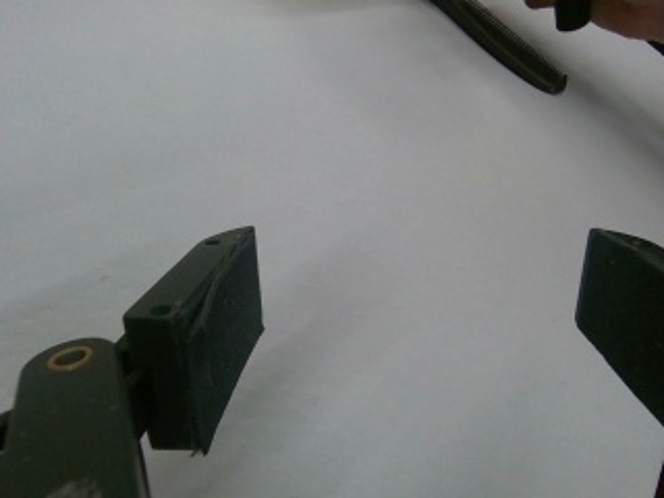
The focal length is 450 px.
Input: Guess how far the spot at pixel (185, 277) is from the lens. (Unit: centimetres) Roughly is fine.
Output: 8 centimetres
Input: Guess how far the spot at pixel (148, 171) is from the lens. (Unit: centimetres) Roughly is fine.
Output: 17 centimetres
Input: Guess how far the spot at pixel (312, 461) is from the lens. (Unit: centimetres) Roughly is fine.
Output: 13 centimetres
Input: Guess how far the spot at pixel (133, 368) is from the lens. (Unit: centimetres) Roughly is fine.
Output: 7 centimetres
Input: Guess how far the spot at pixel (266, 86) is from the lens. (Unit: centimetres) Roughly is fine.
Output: 21 centimetres
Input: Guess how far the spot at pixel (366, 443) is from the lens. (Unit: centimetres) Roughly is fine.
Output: 14 centimetres
